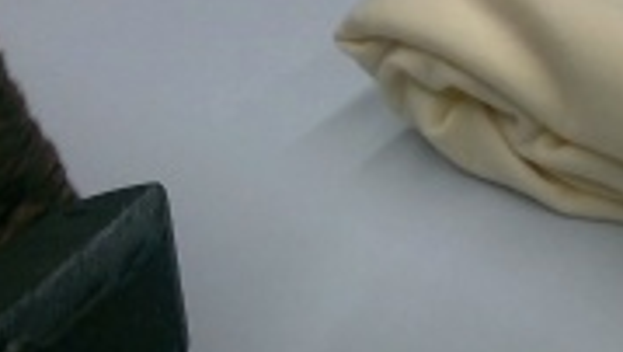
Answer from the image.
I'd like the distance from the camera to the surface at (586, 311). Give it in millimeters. Estimated at 172 millimeters.
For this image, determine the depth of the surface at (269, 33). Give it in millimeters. Depth: 314 millimeters.
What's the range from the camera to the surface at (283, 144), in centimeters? 25.4 centimeters or so.
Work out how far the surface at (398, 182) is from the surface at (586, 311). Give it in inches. Straight line: 2.9 inches.
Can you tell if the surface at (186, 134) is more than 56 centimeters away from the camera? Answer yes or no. no
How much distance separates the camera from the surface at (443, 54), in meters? Roughly 0.197 meters from the viewpoint.
